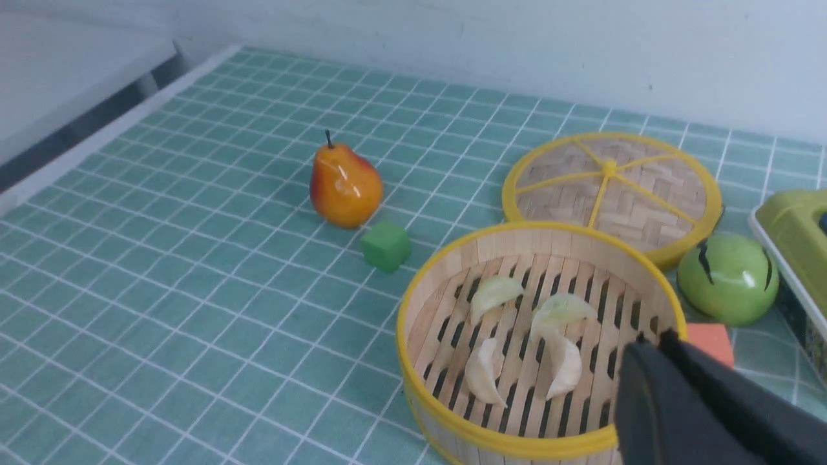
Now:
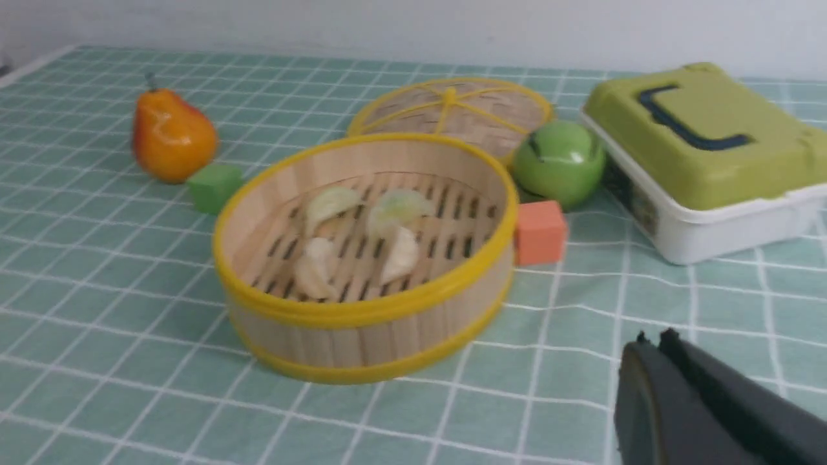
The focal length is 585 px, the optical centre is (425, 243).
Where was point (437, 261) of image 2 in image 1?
[599, 377]
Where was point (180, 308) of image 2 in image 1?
[361, 373]
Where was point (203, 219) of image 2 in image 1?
[373, 274]
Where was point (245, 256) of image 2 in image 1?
[421, 340]
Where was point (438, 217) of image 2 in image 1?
[599, 320]
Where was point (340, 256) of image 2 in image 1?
[504, 352]
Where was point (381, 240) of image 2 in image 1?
[543, 341]
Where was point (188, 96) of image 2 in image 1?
[349, 123]
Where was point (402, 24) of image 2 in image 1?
[561, 65]
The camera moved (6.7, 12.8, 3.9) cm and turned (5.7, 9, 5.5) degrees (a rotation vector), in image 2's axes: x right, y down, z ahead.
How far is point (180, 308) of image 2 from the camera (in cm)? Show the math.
In image 1: (361, 373)
Lens distortion: small
Corrected for the turn = (361, 373) rotated by (-5.7, -9, -5.5) degrees = (279, 451)
Disparity in y = 451 - 308 = 143 px
Pixels from centre = 451 - 243 = 208 px
Depth = (focal length × move down - pixels from centre × move ahead) / disparity = (585 × 12.8 - 208 × 3.9) / 143 = (7488 - 811.2) / 143 = 6676.8 / 143 = 46.7 cm
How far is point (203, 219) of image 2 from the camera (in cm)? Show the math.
In image 1: (373, 274)
Lens distortion: small
Corrected for the turn = (373, 274) rotated by (-5.7, -9, -5.5) degrees = (283, 344)
Disparity in y = 344 - 219 = 125 px
Pixels from centre = 344 - 243 = 101 px
Depth = (focal length × move down - pixels from centre × move ahead) / disparity = (585 × 12.8 - 101 × 3.9) / 125 = (7488 - 393.9) / 125 = 7094.1 / 125 = 56.8 cm
